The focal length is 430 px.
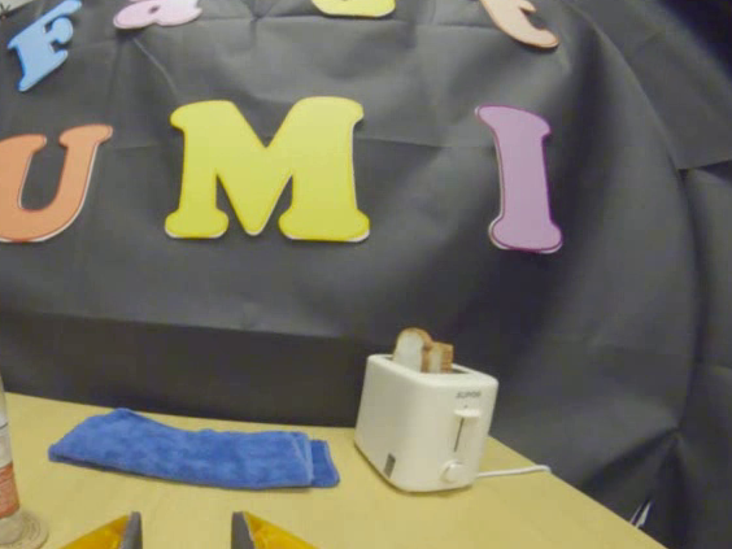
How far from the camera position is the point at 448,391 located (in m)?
0.478

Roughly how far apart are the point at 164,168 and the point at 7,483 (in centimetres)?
69.7

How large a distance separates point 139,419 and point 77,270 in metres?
0.363

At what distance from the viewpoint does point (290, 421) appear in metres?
0.692

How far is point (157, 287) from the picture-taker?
0.670 meters

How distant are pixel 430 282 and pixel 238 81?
58.8 centimetres

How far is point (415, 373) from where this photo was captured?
523mm

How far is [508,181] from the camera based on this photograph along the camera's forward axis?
73.6cm

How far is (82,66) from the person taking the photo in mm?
769

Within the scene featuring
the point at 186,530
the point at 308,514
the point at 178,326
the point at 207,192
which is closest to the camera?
the point at 186,530

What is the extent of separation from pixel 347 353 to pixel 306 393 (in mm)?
106

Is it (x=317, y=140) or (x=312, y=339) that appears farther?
(x=317, y=140)

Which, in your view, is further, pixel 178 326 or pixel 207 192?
pixel 207 192

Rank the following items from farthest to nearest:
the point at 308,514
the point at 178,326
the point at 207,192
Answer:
the point at 207,192, the point at 178,326, the point at 308,514

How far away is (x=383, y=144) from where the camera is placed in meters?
0.759

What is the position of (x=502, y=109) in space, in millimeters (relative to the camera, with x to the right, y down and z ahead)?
(309, -367, 751)

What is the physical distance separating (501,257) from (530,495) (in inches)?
17.22

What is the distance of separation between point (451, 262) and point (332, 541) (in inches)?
21.02

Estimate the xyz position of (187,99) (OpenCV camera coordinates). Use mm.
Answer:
(-330, -435, 758)

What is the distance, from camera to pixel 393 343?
0.717 meters

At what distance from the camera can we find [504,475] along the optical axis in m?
0.552

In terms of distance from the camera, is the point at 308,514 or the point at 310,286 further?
the point at 310,286

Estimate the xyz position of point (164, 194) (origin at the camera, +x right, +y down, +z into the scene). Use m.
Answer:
(-0.365, -0.183, 0.710)
